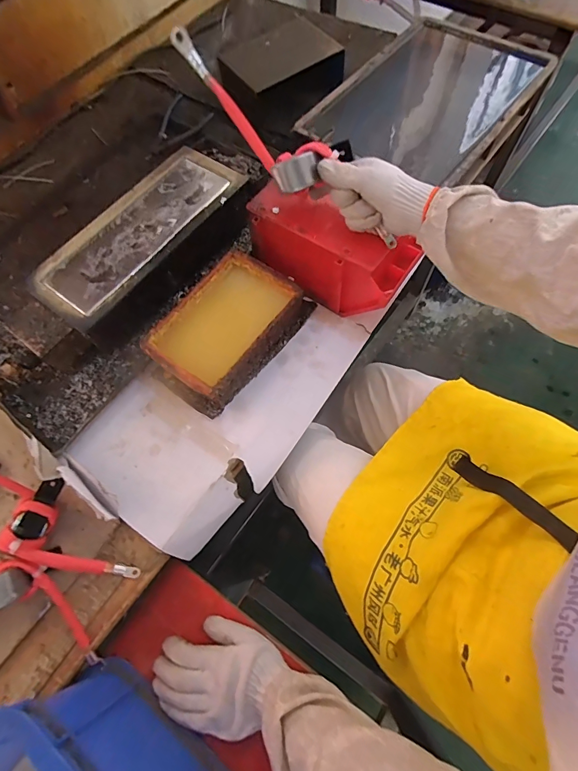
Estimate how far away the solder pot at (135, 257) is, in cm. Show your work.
Edges: (68, 324), (237, 172)
Physical span ≈ 35.3 cm
Apparent span = √((237 - 68)² + (324 - 172)²) = 227 px
Focal length ≈ 390 px
Distance from the camera = focal length · physical span / apparent span = 390 · 35.3 / 227 = 60.6 cm
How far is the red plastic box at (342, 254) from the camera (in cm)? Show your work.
Edges: (247, 205), (404, 281)
Physical span ≈ 25.0 cm
Apparent span = √((404 - 247)² + (281 - 205)²) = 174 px
Distance from the camera = focal length · physical span / apparent span = 390 · 25.0 / 174 = 56.0 cm
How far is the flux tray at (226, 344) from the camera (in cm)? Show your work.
Edges: (285, 277), (175, 393)
Physical span ≈ 22.5 cm
Apparent span = √((285 - 175)² + (393 - 277)²) = 160 px
Distance from the camera = focal length · physical span / apparent span = 390 · 22.5 / 160 = 54.8 cm
